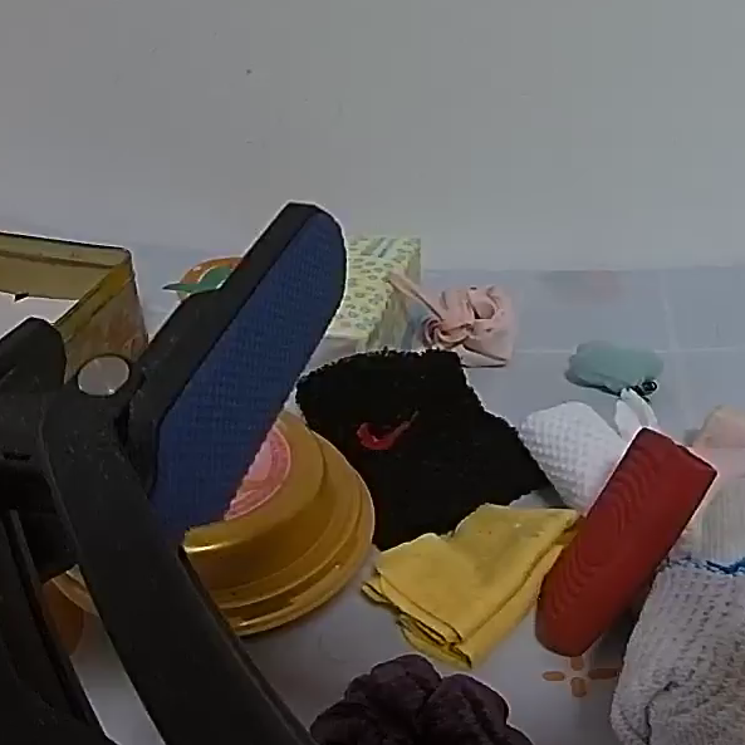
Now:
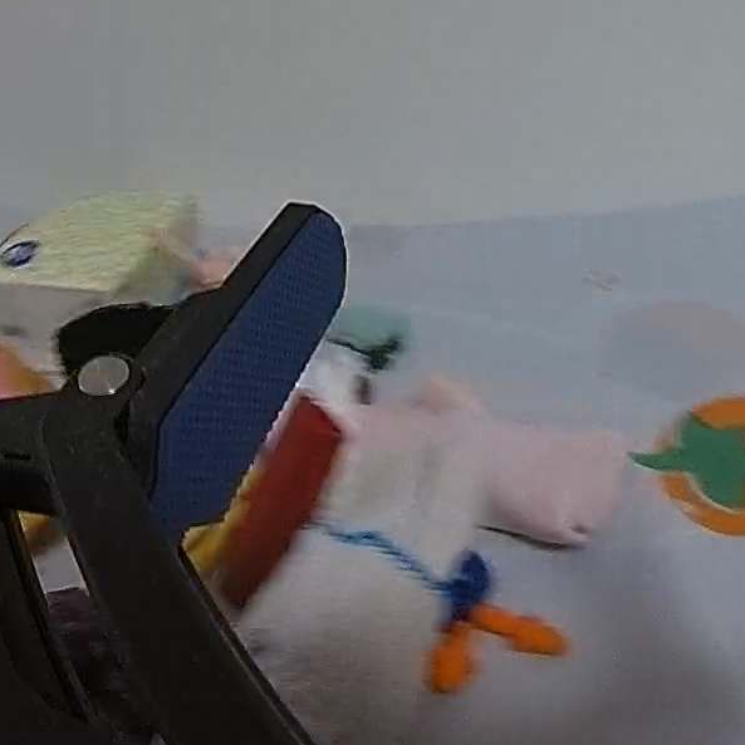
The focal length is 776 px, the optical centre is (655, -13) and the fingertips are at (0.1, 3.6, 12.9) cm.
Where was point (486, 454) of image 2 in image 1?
out of view
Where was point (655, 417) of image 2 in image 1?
out of view
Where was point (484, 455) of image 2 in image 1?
out of view
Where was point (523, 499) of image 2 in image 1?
out of view
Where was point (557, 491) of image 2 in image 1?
out of view
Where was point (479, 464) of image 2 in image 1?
out of view
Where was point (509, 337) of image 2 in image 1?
out of view
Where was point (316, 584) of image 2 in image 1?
[705, 611]
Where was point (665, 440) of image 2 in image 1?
out of view
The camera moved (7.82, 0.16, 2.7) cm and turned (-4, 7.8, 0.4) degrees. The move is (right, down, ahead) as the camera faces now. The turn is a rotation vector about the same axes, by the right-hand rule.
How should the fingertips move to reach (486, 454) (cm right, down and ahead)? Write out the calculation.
Match in image 1: out of view, so can't triangulate
Estimated depth ≈ 23.4 cm
Right of the camera ≈ -6.0 cm
Down from the camera ≈ 16.5 cm
From the fingertips = (right, down, depth) − fingertips = (-6.0, 16.5, 23.4) − (0.1, 3.6, 12.9) = (-6.1, 12.9, 10.5) cm
Between the fingers? no
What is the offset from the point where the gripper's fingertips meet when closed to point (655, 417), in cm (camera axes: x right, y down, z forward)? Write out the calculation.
Match in image 1: out of view, so can't triangulate
Estimated depth ≈ 28.3 cm
Right of the camera ≈ 0.0 cm
Down from the camera ≈ 17.6 cm
From the fingertips = (right, down, depth) − fingertips = (0.0, 17.6, 28.3) − (0.1, 3.6, 12.9) = (-0.1, 14.0, 15.4) cm
Between the fingers? no
